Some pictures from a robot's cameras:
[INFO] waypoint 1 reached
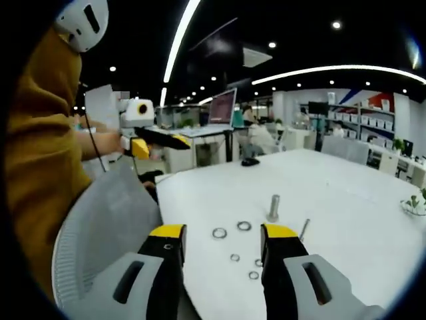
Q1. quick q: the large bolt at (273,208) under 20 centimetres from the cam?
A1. Nope.

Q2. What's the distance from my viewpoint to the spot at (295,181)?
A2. ~46.4 centimetres.

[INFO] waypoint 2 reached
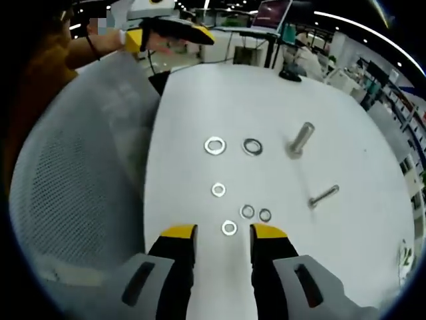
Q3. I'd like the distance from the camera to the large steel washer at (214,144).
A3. ~22.8 centimetres.

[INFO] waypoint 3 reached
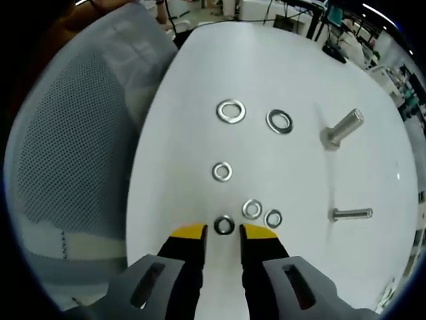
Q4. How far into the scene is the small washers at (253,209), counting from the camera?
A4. ~12.9 centimetres.

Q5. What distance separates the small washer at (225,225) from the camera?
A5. ~12.5 centimetres.

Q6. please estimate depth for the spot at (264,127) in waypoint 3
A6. ~15.6 centimetres.

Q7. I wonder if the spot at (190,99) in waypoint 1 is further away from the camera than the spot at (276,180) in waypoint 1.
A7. Yep.

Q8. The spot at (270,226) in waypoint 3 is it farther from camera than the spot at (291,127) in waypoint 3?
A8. Nope.

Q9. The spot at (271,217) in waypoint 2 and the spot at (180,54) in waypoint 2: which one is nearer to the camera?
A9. The spot at (271,217) in waypoint 2.

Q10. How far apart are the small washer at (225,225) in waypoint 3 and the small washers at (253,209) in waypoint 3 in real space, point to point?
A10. ~3.1 centimetres.

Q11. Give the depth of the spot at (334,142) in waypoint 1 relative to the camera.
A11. ~85.3 centimetres.

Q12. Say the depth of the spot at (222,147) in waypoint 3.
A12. ~14.9 centimetres.

